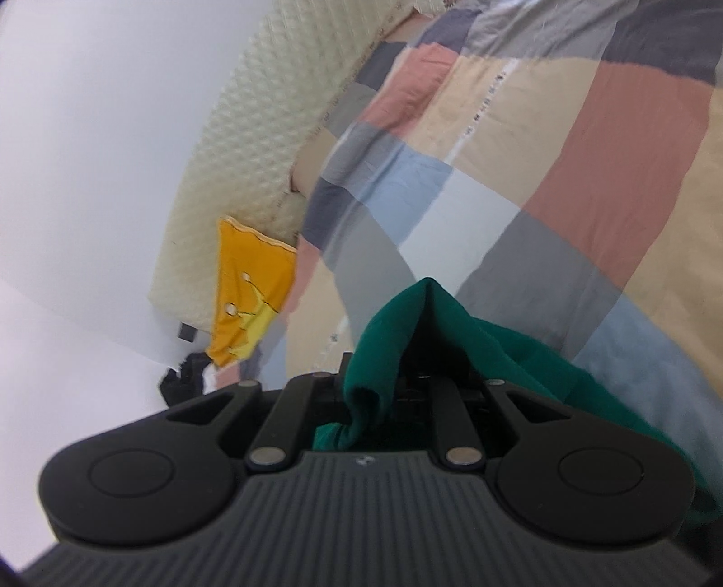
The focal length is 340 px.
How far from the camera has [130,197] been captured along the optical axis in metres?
1.078

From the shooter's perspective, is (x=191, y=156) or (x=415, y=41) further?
(x=191, y=156)

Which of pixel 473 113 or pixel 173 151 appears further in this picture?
pixel 173 151

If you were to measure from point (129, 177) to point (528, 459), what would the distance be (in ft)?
4.747

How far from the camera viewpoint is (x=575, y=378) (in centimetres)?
20.2

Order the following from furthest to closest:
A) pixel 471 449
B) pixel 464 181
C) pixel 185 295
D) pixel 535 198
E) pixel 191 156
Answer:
pixel 185 295
pixel 191 156
pixel 464 181
pixel 535 198
pixel 471 449

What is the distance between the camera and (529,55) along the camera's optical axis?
39.5 cm

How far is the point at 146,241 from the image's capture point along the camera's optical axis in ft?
3.928

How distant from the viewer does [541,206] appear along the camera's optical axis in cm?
31.6

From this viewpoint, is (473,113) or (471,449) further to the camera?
(473,113)

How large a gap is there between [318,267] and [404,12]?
82.6 cm

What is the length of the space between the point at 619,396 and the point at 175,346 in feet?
6.041

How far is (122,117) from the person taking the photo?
35.27 inches

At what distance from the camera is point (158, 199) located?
1.108m

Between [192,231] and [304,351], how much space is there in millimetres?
740

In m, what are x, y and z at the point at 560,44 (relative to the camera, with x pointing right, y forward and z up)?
(0.278, 0.335, 0.341)

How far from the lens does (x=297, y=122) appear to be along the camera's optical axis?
38.15 inches

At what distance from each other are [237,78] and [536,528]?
116.7cm

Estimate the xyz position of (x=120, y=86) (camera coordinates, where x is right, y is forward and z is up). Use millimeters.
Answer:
(-912, 830, 717)

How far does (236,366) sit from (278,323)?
285 millimetres

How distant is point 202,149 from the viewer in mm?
986

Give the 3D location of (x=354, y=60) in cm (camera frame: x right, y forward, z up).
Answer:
(-4.0, 87.7, 67.9)

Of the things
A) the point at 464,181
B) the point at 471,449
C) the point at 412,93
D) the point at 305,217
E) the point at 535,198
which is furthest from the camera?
the point at 305,217
